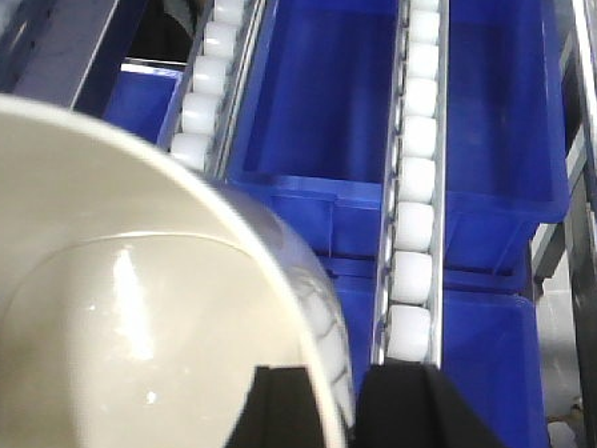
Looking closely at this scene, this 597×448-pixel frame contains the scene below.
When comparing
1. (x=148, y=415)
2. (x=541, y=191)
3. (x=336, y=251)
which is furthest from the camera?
(x=336, y=251)

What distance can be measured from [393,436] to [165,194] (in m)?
0.083

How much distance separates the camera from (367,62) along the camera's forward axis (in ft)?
3.109

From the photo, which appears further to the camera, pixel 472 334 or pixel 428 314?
pixel 472 334

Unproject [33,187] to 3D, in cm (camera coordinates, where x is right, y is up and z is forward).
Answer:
(-5.7, 0.8, 14.8)

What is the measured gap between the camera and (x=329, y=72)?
0.937m

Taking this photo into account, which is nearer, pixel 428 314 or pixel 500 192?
pixel 428 314

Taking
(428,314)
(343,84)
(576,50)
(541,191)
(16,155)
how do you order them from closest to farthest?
(16,155) < (428,314) < (576,50) < (541,191) < (343,84)

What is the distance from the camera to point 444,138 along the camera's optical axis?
1.433 feet

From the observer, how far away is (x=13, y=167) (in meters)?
0.138

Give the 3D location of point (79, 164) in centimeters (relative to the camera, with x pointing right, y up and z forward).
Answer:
(-4.4, 1.2, 13.9)

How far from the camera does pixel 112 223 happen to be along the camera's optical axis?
17.1 centimetres

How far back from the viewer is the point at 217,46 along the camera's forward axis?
19.58 inches

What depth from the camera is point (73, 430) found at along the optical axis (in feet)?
0.585

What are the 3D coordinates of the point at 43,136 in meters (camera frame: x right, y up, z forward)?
(-0.046, 0.016, 0.126)

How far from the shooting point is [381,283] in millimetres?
391

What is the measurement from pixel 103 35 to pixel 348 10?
1.970 feet

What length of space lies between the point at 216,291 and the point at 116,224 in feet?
0.099

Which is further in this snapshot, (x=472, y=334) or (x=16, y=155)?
(x=472, y=334)

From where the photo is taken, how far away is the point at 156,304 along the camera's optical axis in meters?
0.177

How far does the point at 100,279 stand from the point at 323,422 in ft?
0.325

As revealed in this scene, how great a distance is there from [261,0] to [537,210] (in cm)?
32.6

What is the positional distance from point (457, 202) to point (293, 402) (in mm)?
560
